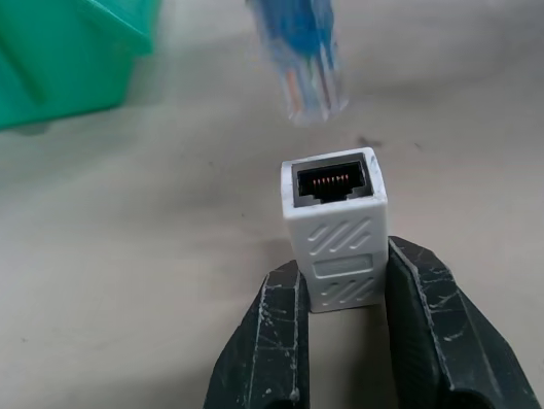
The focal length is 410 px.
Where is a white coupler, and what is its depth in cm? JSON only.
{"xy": [337, 228], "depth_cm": 8.2}
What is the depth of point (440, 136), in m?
0.126
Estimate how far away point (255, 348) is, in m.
0.065
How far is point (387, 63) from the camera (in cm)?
15.5
